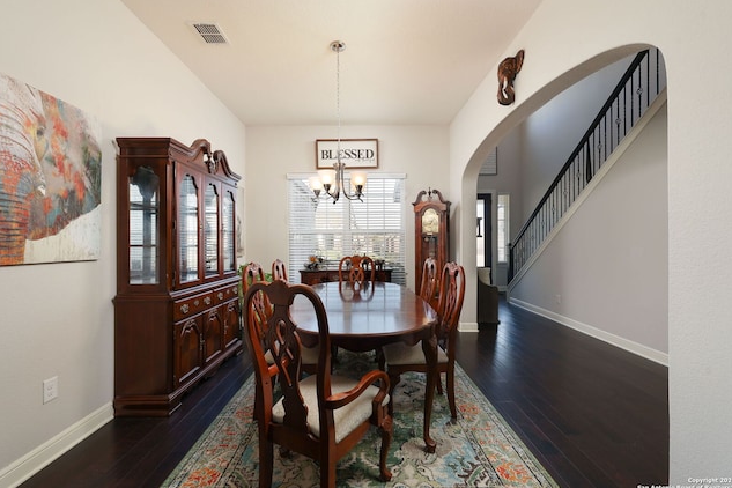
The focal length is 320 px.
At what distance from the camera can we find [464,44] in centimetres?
300

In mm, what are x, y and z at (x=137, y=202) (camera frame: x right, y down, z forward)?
(-1767, -317, 2457)

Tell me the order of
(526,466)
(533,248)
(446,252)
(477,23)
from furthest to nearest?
(533,248), (446,252), (477,23), (526,466)

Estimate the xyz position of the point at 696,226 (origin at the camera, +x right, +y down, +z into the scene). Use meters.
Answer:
(1.38, -0.07, 1.32)

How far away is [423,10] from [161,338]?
3.25 m

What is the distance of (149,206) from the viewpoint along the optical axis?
2482 millimetres

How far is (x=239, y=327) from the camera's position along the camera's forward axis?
3.78 m

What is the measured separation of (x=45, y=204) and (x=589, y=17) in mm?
3451

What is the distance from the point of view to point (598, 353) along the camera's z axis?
138 inches

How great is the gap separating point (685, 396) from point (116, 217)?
3.50 m

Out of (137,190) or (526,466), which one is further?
(137,190)

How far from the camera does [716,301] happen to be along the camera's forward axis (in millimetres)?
1254

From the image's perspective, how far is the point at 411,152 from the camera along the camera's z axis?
5.17 metres

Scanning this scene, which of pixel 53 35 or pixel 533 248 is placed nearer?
pixel 53 35

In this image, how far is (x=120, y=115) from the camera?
8.10 feet

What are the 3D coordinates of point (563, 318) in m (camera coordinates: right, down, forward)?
(2.95, 1.11, 4.74)

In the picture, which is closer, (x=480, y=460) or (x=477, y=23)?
(x=480, y=460)

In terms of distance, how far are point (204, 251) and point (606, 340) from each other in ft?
15.4

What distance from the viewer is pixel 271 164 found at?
516 cm

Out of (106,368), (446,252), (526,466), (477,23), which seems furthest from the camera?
(446,252)

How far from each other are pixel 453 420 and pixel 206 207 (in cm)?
282

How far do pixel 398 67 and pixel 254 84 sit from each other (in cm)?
170

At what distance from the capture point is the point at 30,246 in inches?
69.7
